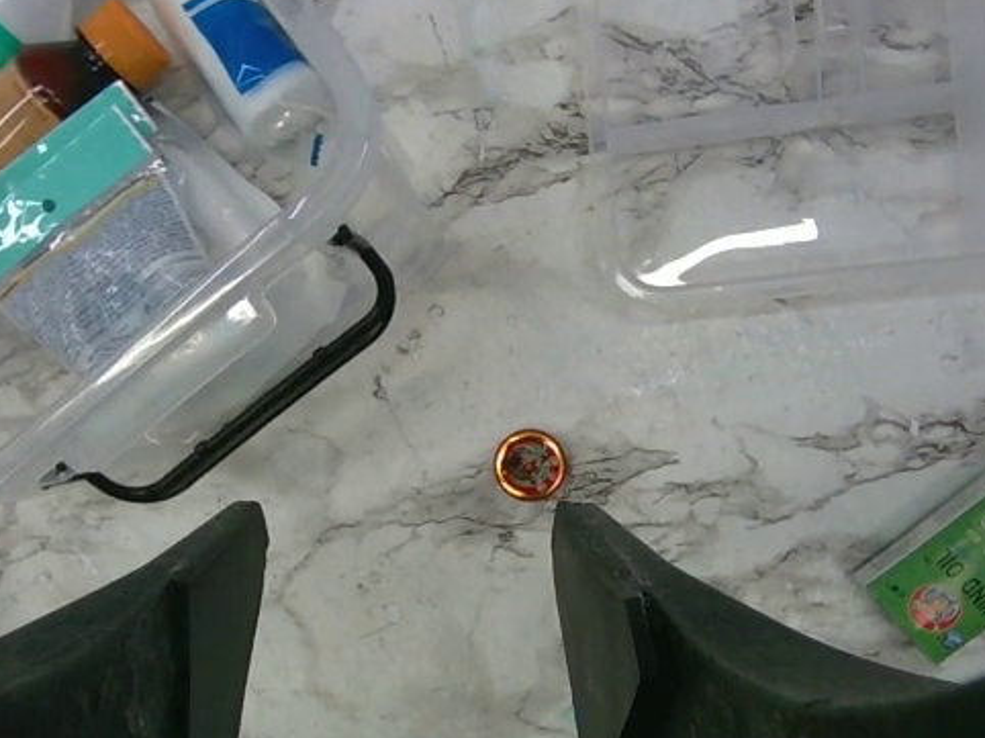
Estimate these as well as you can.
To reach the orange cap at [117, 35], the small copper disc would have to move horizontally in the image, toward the left.
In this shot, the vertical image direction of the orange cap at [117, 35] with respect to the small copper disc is up.
